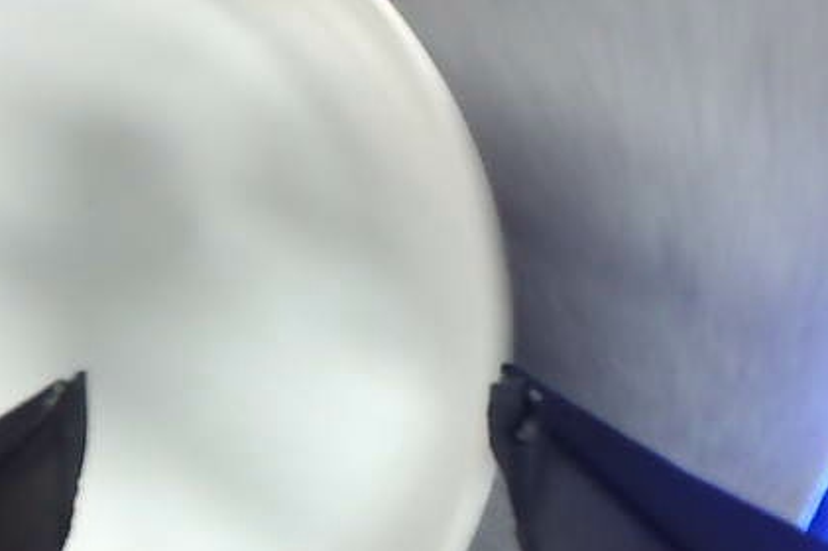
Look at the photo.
[INFO] L/R of the plate at (34, 99) w.r.t. gripper: left
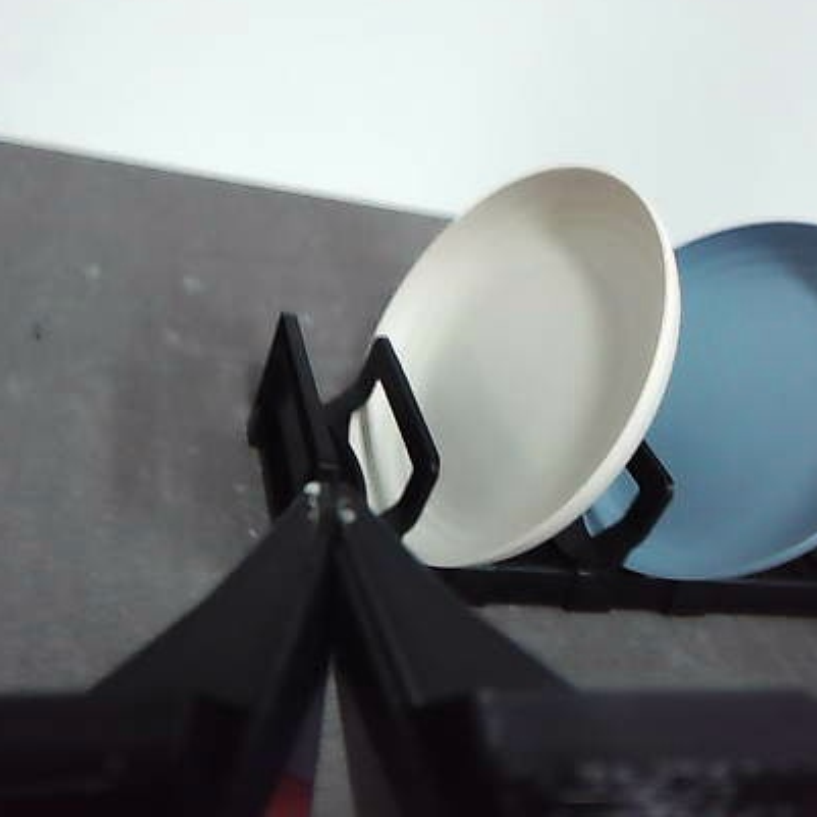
[INFO] L/R of the light blue plate at (787, 420) w.r.t. gripper: right
